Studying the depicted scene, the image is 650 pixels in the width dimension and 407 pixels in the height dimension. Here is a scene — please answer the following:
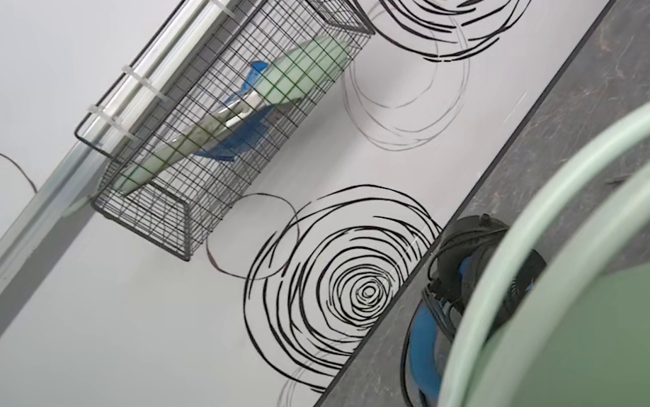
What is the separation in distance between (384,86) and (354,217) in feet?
0.606

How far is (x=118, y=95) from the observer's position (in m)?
0.566

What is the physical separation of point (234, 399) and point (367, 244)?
0.285 metres

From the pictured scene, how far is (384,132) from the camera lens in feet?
2.251

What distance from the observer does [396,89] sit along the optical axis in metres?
0.672

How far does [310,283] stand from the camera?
0.736 m

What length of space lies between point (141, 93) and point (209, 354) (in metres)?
0.349

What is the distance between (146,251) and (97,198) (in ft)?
0.780

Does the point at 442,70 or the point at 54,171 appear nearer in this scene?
the point at 54,171

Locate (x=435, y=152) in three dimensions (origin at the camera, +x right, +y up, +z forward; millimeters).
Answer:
(169, 73, 707)

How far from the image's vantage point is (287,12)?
577 mm

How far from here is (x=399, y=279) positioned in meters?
0.759

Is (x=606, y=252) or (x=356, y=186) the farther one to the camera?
(x=356, y=186)

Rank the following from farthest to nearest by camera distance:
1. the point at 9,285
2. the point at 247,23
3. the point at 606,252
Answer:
the point at 9,285
the point at 247,23
the point at 606,252

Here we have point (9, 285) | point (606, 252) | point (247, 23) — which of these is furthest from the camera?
point (9, 285)

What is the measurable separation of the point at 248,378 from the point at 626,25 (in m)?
0.737

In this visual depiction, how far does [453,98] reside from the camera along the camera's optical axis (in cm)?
68.9

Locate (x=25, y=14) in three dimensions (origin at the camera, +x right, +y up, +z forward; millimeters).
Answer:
(-280, 175, 561)

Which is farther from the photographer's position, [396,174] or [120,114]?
[396,174]

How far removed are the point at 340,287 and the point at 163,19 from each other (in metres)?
0.401

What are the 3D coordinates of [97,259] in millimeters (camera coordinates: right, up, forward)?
(-257, -62, 663)

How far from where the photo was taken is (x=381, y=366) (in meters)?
0.665

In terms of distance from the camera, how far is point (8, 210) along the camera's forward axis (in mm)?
621
